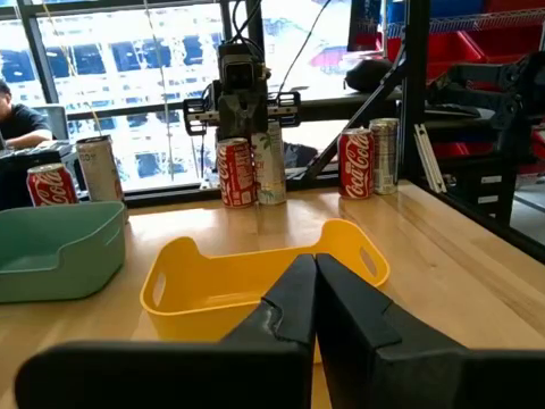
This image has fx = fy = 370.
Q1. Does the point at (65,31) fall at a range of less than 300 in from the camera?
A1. Yes

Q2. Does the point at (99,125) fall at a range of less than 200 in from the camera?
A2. Yes

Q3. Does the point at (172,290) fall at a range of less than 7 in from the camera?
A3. No

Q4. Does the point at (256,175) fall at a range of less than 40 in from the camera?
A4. Yes

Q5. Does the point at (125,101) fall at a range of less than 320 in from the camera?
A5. Yes

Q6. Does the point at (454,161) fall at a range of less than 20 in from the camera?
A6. No

